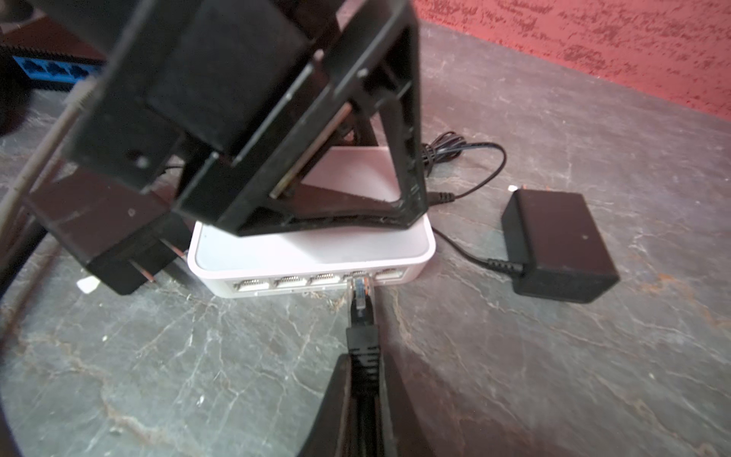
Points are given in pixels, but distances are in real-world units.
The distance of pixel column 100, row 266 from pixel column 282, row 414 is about 9 cm.
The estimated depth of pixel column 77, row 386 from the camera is 9 cm.
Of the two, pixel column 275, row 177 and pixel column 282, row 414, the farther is pixel column 282, row 414.
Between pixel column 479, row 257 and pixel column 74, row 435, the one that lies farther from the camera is pixel column 479, row 257.
